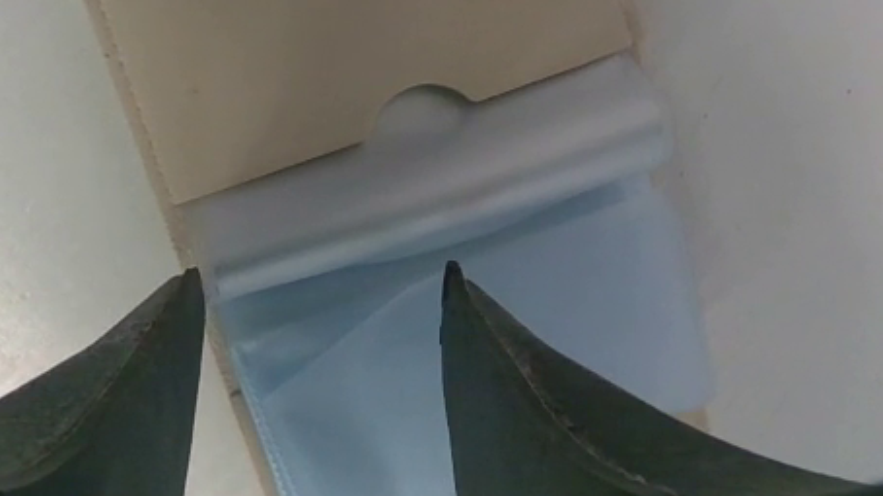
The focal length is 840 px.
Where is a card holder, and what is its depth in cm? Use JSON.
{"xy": [393, 115], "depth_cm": 16.7}
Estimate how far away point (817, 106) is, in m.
0.199
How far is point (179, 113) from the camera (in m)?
0.156
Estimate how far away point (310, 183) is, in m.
0.160
